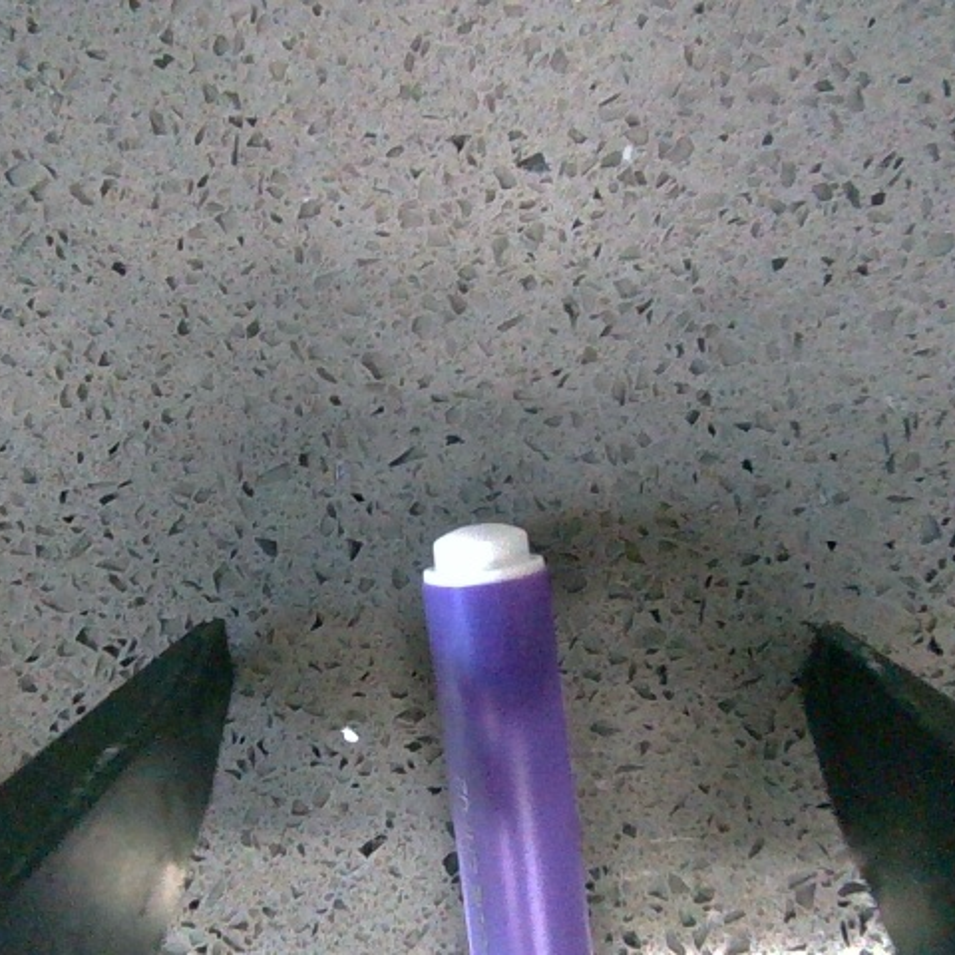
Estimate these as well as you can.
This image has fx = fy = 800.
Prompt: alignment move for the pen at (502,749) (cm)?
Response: 0.1 centimetres left, 0.3 centimetres down.

